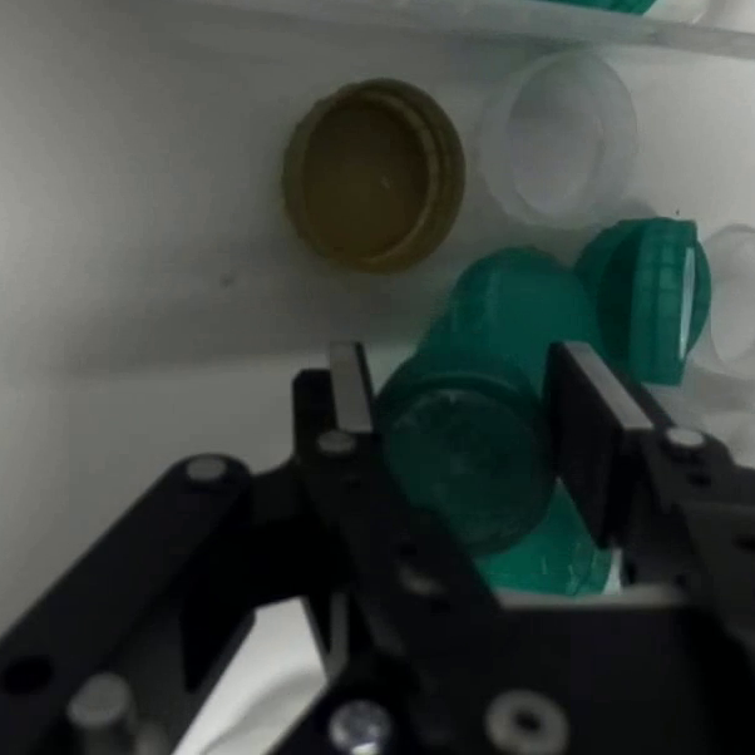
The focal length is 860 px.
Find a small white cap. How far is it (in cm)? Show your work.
Location: (557, 132)
Edges: (557, 54), (557, 226)
Size in the image = 226 - 54 = 172 px
Actual size ≈ 4.1 cm
Depth = focal length · actual size / size in the image = 860 · 4.1 / 172 = 20.5 cm
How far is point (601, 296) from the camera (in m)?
0.205
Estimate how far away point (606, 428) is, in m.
0.137
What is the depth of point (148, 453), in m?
0.173
